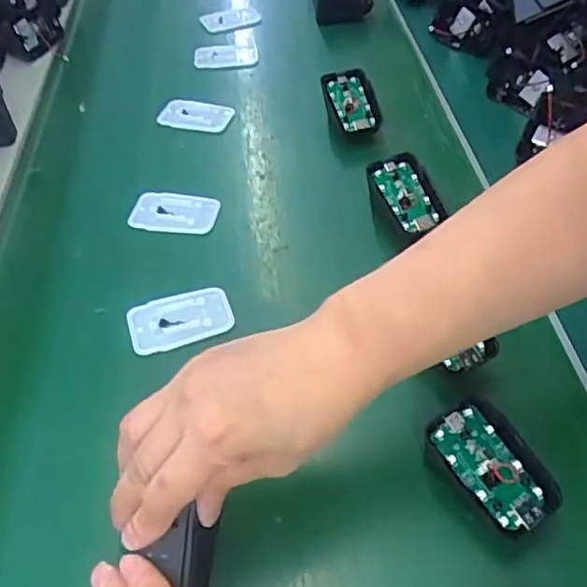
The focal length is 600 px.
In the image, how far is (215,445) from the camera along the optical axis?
248 mm

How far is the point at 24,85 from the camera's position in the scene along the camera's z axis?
596 mm

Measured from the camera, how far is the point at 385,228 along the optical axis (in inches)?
17.78

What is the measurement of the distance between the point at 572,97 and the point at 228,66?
0.34m

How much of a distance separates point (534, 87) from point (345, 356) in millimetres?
424

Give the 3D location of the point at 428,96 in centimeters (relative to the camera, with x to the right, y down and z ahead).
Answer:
(13.4, -19.5, 59.5)

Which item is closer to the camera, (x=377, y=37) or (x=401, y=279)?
(x=401, y=279)

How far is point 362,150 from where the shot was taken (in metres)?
0.54

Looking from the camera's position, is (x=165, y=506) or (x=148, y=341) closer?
(x=165, y=506)

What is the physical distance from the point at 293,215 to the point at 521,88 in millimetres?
266

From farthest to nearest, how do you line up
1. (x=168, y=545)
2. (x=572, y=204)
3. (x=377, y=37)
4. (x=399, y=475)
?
(x=377, y=37) > (x=399, y=475) > (x=168, y=545) > (x=572, y=204)

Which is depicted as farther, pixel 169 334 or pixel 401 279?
pixel 169 334

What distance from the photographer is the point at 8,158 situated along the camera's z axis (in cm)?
53.2

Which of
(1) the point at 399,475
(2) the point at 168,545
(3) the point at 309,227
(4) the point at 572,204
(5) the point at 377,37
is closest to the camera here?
(4) the point at 572,204

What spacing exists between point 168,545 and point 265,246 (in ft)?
0.78

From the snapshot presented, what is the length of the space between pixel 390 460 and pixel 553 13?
0.47 metres

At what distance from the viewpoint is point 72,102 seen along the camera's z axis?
2.012 ft

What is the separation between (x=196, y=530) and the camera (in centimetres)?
29.7

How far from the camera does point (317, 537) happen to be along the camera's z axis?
37.4cm

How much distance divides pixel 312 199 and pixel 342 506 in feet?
0.82

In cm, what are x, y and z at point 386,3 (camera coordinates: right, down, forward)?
(10.7, -33.3, 68.8)

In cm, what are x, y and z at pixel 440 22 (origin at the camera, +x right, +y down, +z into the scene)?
(16.0, -29.5, 65.4)

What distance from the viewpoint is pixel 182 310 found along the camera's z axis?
1.363 ft
